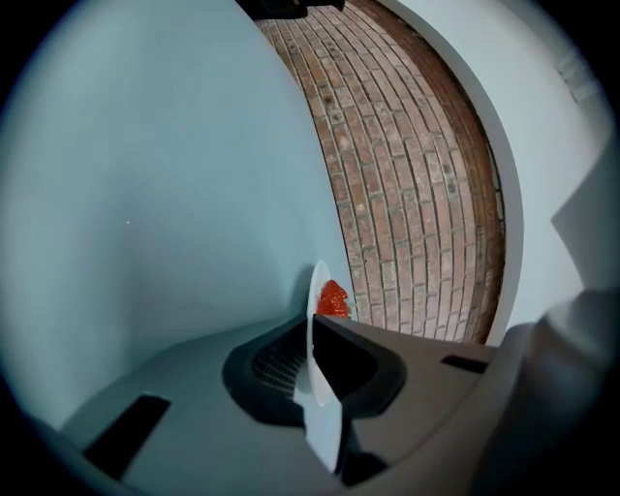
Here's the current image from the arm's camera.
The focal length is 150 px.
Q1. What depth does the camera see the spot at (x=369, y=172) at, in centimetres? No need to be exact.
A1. 46

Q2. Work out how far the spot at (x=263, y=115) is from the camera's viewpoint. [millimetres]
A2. 120

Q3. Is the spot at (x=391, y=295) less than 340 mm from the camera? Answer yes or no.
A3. no

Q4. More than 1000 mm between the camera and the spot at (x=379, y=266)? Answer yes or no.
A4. no

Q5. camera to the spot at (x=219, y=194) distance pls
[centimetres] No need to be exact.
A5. 7

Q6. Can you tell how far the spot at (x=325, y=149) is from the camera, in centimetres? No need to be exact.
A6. 48

